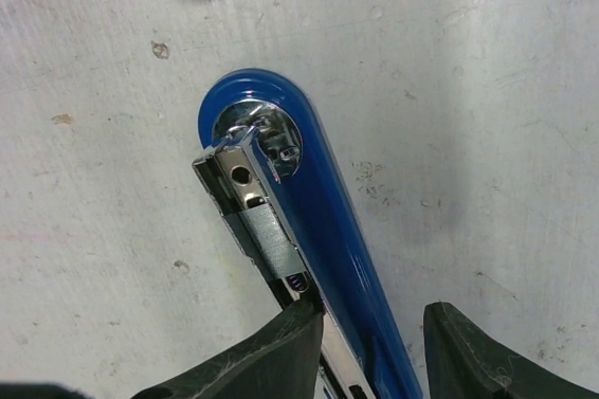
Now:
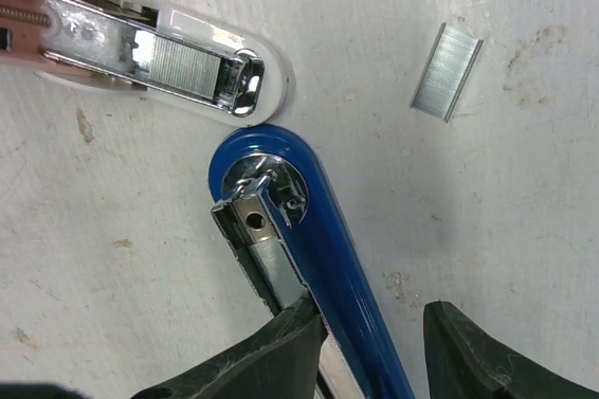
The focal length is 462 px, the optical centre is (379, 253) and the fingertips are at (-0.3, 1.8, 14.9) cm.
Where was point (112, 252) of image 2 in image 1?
[52, 129]
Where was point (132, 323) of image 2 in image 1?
[81, 214]
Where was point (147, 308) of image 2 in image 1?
[95, 197]
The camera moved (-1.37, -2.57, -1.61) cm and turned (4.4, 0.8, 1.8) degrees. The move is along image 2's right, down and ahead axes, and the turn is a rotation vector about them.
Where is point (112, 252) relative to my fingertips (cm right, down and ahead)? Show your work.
Match in image 1: (52, 129)
Lens distortion: small
Corrected for the turn = (52, 129) rotated by (-4.4, -0.8, -1.8) degrees = (45, 176)
Shift in y = 176 - 252 = -76 px
Pixels from centre = 176 - 253 = -77 px
Depth = (focal length · move down - pixels from centre · move ahead) / shift = (462 · (-2.57) - (-77) · (-1.61)) / (-76) = (-1187.34 - 123.97) / (-76) = -1311.31 / (-76) = 17.3 cm
Right of the camera ≈ -10.2 cm
Down from the camera ≈ 0.0 cm
From the fingertips = (right, down, depth) - fingertips = (-10.2, 0.0, 17.3) - (-0.3, 1.8, 14.9) = (-9.9, -1.8, 2.4) cm
Between the fingers? no
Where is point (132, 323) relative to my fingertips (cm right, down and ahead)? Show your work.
Match in image 1: (81, 214)
Lens distortion: small
Corrected for the turn = (81, 214) rotated by (-4.4, -0.8, -1.8) degrees = (72, 259)
Shift in y = 259 - 323 = -64 px
Pixels from centre = 259 - 253 = 6 px
Depth = (focal length · move down - pixels from centre · move ahead) / shift = (462 · (-2.57) - 6 · (-1.61)) / (-64) = (-1187.34 - (-9.66)) / (-64) = -1177.68 / (-64) = 18.4 cm
Right of the camera ≈ -10.0 cm
Down from the camera ≈ 2.8 cm
From the fingertips = (right, down, depth) - fingertips = (-10.0, 2.8, 18.4) - (-0.3, 1.8, 14.9) = (-9.7, 1.0, 3.5) cm
Between the fingers? no
